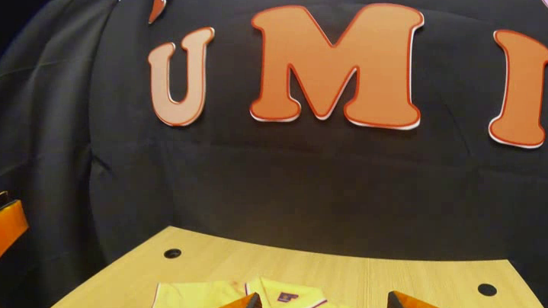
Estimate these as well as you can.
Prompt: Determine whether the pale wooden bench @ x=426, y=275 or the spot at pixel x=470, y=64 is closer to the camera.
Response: the spot at pixel x=470, y=64

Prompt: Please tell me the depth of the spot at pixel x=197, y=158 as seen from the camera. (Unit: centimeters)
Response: 65.0 cm

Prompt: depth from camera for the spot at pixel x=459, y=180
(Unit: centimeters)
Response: 40.7 cm

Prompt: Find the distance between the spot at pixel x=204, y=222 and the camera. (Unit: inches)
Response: 28.3 in

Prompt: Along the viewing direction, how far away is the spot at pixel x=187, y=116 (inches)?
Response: 24.4 in

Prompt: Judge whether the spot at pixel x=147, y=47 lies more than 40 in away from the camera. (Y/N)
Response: N

